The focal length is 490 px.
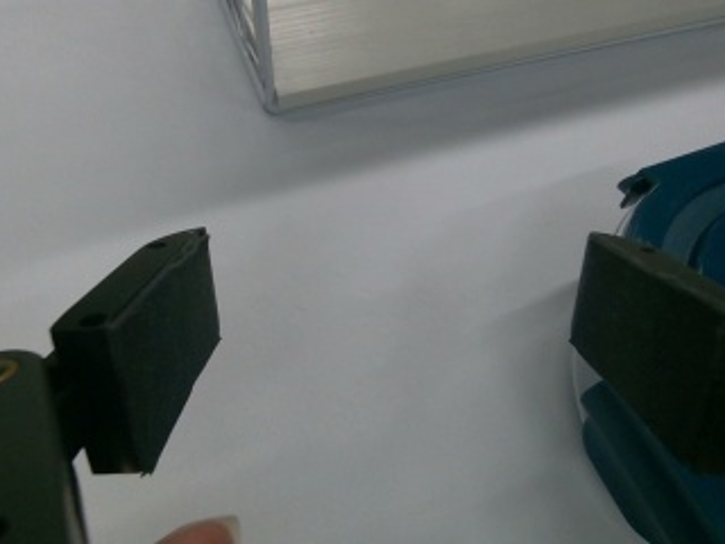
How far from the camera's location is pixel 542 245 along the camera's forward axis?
22.6cm

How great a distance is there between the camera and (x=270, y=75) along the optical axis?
238 mm

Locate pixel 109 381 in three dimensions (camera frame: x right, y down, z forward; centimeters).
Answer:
(-3.7, 1.6, 7.2)

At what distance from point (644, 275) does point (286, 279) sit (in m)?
0.14

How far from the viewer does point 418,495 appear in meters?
0.17

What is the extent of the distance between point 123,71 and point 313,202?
124 mm

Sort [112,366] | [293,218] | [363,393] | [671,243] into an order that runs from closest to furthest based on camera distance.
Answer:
[112,366]
[671,243]
[363,393]
[293,218]

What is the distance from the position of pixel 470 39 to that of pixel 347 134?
0.10m

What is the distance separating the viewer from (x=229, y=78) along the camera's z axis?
0.835 ft

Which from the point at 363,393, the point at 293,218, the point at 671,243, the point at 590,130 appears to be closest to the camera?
the point at 671,243

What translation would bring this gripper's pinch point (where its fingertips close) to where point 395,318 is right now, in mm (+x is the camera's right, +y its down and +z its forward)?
(3, 17, 89)

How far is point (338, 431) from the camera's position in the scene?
17.7cm

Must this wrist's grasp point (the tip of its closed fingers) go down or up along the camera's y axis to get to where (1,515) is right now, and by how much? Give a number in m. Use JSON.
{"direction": "down", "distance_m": 0.022}

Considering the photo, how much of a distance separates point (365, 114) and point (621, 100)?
151 millimetres

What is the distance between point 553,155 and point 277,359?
175 millimetres

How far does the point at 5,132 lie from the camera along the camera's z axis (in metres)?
0.22

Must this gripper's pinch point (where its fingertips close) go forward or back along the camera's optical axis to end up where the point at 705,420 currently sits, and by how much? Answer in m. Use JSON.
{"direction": "back", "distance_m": 0.036}

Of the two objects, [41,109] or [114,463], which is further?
[41,109]

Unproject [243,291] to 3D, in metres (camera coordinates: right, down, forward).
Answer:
(-0.048, 0.008, 0.199)

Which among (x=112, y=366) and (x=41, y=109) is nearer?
(x=112, y=366)

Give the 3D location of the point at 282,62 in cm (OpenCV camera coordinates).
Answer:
(-4.1, -10.7, 24.9)

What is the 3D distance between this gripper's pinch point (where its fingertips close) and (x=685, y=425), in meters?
0.06

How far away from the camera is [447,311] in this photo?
0.672 feet

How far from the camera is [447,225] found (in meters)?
0.23

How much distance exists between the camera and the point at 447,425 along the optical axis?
0.598 ft

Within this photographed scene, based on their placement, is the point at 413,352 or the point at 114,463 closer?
the point at 114,463
